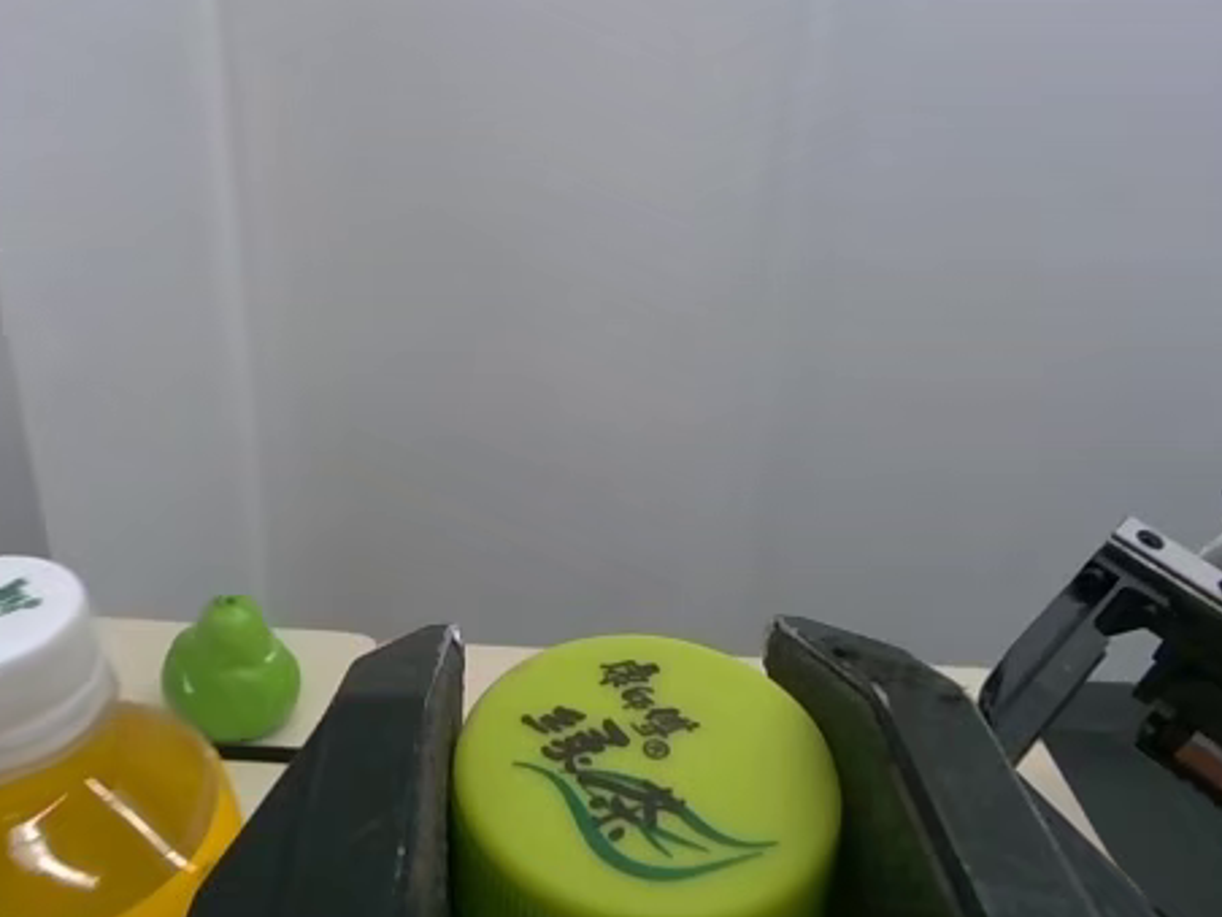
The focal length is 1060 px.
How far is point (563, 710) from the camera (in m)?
0.086
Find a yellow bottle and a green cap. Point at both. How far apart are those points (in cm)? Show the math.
Yellow bottle: at (50, 820), depth ≈ 14.3 cm
Green cap: at (644, 796), depth ≈ 7.8 cm
Difference across the image ≈ 7.6 cm
Depth difference = 14.3 − 7.8 = 6.5 cm
Distance = √(difference across the image² + depth difference²) = √(7.6² + 6.5²) = 10.0 cm
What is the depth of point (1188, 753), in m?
0.202
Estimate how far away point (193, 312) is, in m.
0.922
